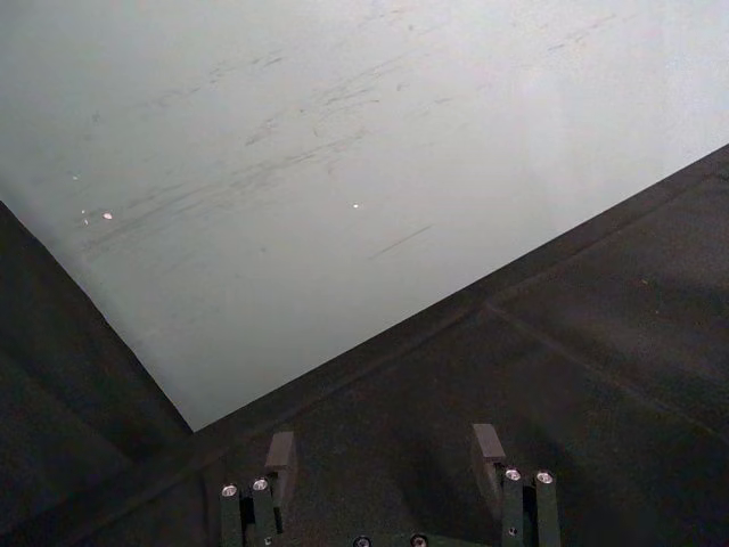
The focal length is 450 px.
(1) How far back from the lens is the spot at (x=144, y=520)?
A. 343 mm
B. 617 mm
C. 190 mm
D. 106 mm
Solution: A. 343 mm
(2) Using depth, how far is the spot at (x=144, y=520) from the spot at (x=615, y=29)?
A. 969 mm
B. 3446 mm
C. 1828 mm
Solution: A. 969 mm
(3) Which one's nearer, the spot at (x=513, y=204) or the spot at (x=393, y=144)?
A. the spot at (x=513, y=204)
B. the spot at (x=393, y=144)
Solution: B. the spot at (x=393, y=144)
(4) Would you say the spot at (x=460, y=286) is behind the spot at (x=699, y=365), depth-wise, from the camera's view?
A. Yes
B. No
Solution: A. Yes
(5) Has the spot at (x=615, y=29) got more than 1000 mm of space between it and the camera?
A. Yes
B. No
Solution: B. No
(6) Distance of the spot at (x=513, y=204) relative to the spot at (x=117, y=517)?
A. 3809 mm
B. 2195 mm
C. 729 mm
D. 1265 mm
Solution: C. 729 mm
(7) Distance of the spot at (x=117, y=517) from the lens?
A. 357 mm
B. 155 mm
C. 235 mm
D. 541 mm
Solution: A. 357 mm
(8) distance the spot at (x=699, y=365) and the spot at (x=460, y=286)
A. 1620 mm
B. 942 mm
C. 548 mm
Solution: C. 548 mm
